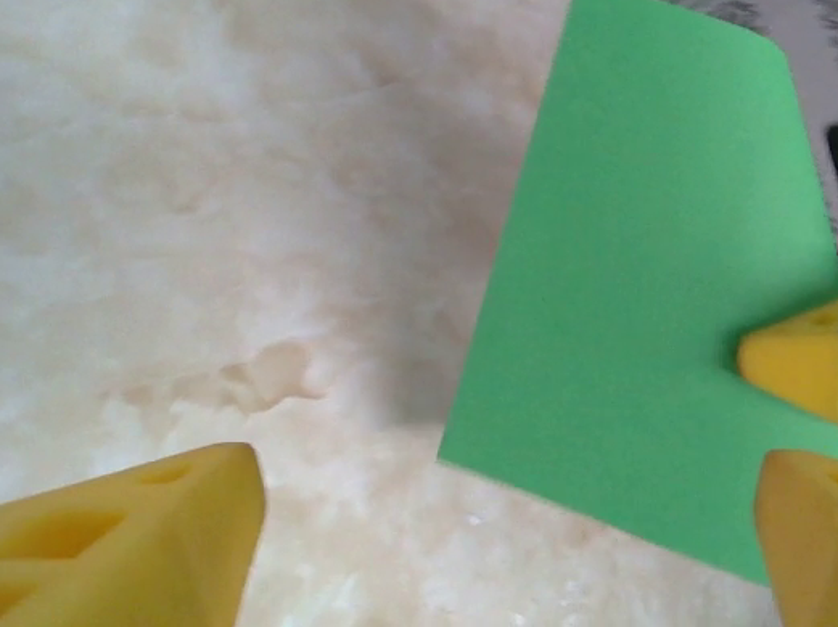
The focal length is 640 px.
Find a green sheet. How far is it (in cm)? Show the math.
Location: (666, 230)
Edges: (640, 536), (783, 57)
Apparent size = √((783 - 640)² + (536 - 57)²) = 500 px
Actual size ≈ 17.3 cm
Depth = focal length × actual size / apparent size = 640 × 17.3 / 500 = 22.1 cm
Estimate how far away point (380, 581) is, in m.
0.267
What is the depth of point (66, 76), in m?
0.236
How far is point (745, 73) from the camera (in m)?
0.217
